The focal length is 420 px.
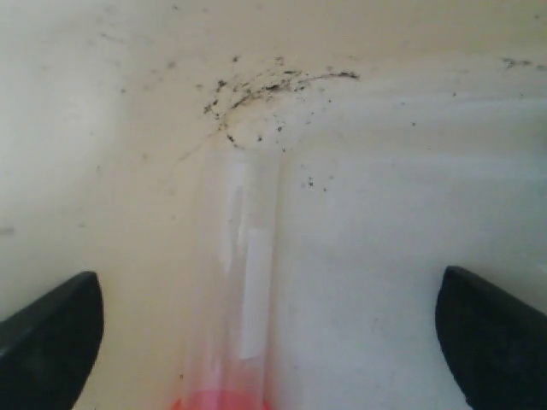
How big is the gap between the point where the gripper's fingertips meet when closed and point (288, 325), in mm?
36

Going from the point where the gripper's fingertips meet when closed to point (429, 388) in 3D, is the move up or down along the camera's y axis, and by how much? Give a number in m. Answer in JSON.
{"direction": "down", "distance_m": 0.027}

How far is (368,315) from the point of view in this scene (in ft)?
0.445

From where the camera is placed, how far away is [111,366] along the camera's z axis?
0.138m

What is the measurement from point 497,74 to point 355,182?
0.051 meters

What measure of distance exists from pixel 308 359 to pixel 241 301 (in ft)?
0.101

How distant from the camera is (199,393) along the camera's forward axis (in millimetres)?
153

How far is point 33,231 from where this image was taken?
111 mm

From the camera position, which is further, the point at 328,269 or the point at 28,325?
the point at 328,269

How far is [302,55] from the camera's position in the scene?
0.126m

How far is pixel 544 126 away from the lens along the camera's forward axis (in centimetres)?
11.3

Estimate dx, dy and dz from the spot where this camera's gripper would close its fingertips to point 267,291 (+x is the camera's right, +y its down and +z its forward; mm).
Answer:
(-1, 7, 34)

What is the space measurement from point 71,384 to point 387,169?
0.106m

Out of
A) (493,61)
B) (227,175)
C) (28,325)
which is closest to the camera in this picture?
(28,325)

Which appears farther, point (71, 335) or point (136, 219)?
point (136, 219)

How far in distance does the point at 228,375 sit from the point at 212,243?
0.155 ft

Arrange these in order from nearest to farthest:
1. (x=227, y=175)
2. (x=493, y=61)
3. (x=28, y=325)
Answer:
(x=28, y=325)
(x=493, y=61)
(x=227, y=175)

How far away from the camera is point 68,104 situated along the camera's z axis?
0.109 m

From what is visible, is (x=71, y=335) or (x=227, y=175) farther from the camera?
(x=227, y=175)

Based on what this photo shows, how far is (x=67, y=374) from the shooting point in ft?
0.337

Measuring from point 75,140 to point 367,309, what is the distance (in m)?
0.101

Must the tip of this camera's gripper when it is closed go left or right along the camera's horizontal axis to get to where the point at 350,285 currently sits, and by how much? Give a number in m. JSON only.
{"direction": "right", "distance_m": 0.026}

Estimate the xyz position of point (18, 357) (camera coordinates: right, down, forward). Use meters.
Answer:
(-0.050, 0.034, 0.084)

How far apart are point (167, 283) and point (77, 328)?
43 mm

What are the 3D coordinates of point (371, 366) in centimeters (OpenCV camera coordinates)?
(3.1, 5.7, 13.4)

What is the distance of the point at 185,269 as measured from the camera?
152 millimetres

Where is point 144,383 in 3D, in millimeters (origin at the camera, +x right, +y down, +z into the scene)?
(-44, 68, 146)
